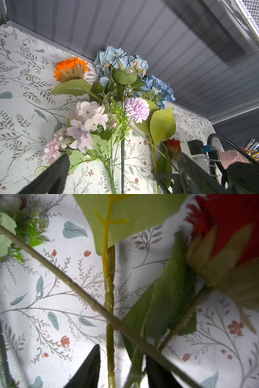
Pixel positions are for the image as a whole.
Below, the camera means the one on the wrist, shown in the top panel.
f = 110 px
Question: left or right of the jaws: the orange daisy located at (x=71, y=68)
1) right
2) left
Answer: 2)

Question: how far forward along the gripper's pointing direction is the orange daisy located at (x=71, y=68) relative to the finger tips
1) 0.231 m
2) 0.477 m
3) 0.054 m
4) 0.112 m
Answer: 1)

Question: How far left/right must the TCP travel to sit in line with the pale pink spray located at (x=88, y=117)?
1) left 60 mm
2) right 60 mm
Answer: 1)

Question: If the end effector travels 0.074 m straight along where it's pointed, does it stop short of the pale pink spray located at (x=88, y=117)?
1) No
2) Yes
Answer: 2)

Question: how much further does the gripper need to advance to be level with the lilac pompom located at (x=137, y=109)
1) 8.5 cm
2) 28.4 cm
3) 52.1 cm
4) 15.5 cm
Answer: 4)

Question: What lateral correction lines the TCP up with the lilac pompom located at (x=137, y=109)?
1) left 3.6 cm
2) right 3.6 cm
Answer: 2)

